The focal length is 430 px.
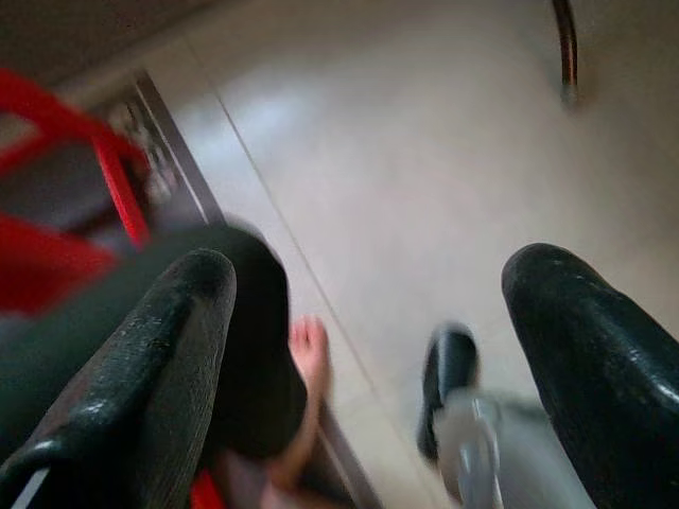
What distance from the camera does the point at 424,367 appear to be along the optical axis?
652 mm

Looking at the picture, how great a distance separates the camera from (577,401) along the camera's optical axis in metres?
0.070

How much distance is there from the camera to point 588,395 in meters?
0.067

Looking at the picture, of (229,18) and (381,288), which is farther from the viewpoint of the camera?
(229,18)

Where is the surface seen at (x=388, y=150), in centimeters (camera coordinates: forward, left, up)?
(72.9, -7.6, 16.8)

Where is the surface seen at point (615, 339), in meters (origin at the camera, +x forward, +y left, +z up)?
(0.064, -0.041, -0.014)

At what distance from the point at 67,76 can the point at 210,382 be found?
970 millimetres

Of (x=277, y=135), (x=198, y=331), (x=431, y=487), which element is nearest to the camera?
(x=198, y=331)

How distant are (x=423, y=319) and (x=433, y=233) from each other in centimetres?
13.7

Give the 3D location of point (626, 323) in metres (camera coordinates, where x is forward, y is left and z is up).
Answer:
(0.065, -0.043, -0.011)

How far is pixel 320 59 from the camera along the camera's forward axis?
31.07 inches

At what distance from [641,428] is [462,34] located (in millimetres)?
881

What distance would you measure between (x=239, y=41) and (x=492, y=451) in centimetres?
79.9

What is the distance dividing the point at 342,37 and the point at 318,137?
0.711 feet

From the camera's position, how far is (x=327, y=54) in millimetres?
793

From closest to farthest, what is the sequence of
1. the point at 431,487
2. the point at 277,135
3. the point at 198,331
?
the point at 198,331 → the point at 431,487 → the point at 277,135

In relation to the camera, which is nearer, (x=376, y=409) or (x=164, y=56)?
(x=376, y=409)

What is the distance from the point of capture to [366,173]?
28.34 inches

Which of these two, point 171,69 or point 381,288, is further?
point 171,69

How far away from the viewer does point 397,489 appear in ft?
2.058

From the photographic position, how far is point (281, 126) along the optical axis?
753 millimetres

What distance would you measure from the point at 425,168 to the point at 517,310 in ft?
2.127

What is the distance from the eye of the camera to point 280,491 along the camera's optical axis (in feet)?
1.968
